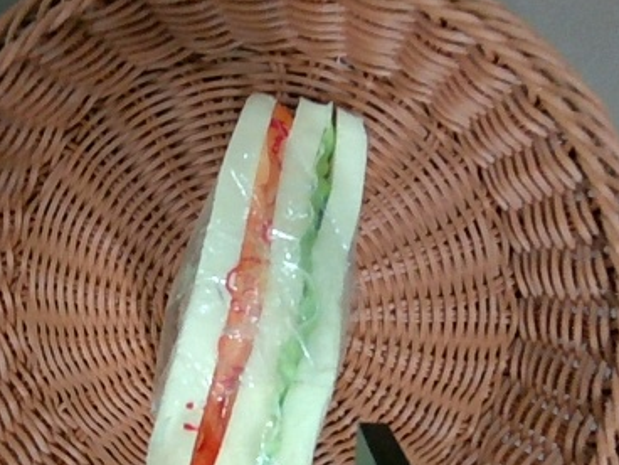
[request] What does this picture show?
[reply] A plastic-wrapped sandwich with white bread and red and green fillings lies in a brown wicker basket.
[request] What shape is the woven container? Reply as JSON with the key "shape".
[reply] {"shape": "round"}
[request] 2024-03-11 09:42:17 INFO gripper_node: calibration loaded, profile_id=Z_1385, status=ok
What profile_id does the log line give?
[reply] Z_1385
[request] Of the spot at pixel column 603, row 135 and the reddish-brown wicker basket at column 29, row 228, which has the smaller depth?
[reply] The spot at pixel column 603, row 135, I think.
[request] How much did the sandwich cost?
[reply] Can't tell from the photo.
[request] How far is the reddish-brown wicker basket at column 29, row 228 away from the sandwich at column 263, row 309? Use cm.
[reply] Approximately 14.6 cm.
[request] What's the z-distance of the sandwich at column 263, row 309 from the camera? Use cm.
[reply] I'd estimate 20.0 cm.
